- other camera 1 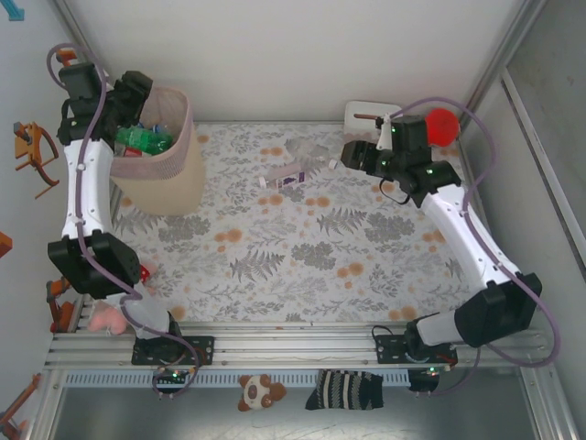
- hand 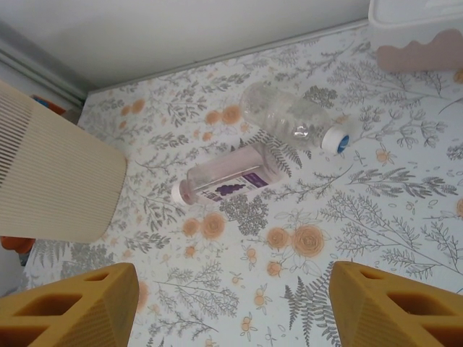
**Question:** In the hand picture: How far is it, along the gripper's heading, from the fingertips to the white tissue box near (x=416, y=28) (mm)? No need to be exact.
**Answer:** About 274 millimeters, forward only.

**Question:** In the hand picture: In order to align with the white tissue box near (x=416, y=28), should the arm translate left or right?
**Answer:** Confirmed: right.

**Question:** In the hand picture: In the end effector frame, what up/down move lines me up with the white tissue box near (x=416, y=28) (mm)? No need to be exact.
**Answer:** Should be 77 millimeters up.

